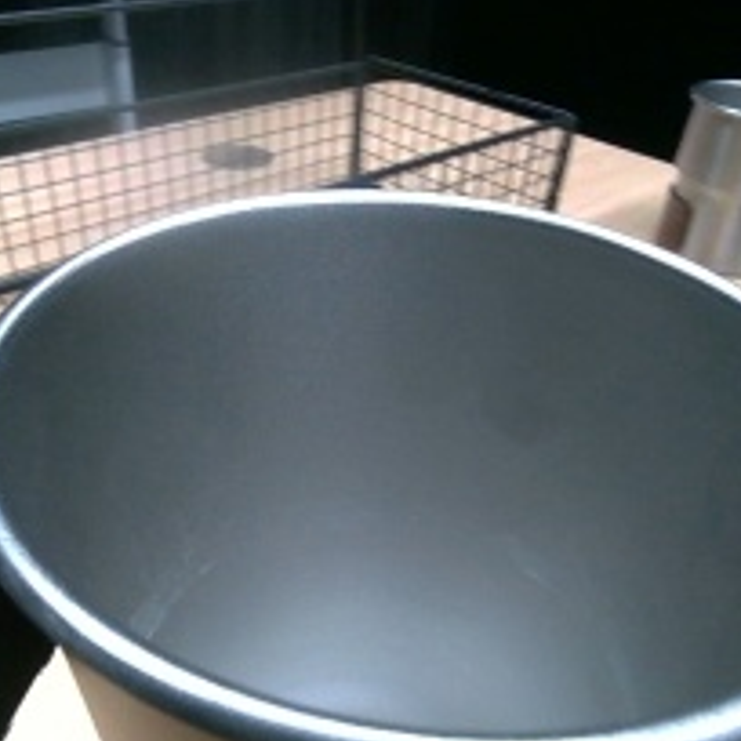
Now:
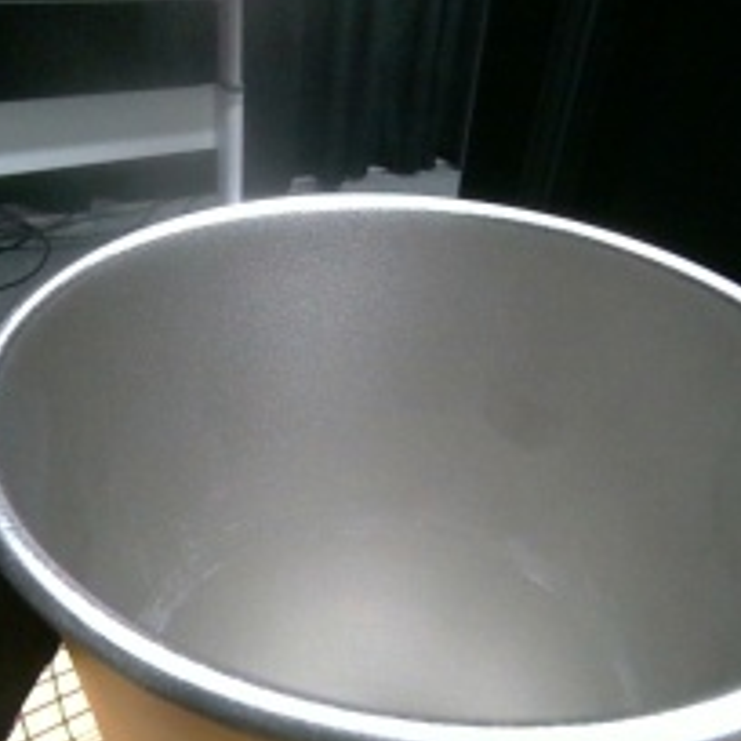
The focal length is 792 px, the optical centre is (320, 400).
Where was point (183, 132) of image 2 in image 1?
[75, 90]
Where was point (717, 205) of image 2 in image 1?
[563, 95]
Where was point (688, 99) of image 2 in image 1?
[528, 3]
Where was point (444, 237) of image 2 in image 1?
moved
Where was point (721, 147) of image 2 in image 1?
[560, 41]
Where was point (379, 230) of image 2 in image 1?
moved
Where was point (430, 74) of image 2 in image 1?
[311, 29]
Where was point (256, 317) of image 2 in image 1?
moved
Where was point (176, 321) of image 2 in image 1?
moved
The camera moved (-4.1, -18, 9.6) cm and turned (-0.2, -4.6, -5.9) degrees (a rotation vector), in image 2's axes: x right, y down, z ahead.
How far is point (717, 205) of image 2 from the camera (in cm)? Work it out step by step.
Same point in image 1: (563, 95)
Lens distortion: small
With the camera's turn undone = (563, 95) rotated by (0.2, 4.6, 5.9) degrees = (666, 113)
Parallax in y = 113 − 205 = -92 px
Pixels from centre = 113 − 400 = -287 px
Depth = (focal length × move down − pixels from centre × move ahead) ÷ parallax = (792 × (-18) − (-287) × 9.6) ÷ (-92) = (-14256 − (-2755.2)) ÷ (-92) = -11500.8 ÷ (-92) = 125.0 cm
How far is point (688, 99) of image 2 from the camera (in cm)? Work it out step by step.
Same point in image 1: (528, 3)
Lens distortion: small
With the camera's turn undone = (528, 3) rotated by (0.2, 4.6, 5.9) degrees = (639, 16)
Parallax in y = 16 − 99 = -83 px
Pixels from centre = 16 − 400 = -384 px
Depth = (focal length × move down − pixels from centre × move ahead) ÷ parallax = (792 × (-18) − (-384) × 9.6) ÷ (-83) = (-14256 − (-3686.4)) ÷ (-83) = -10569.6 ÷ (-83) = 127.3 cm
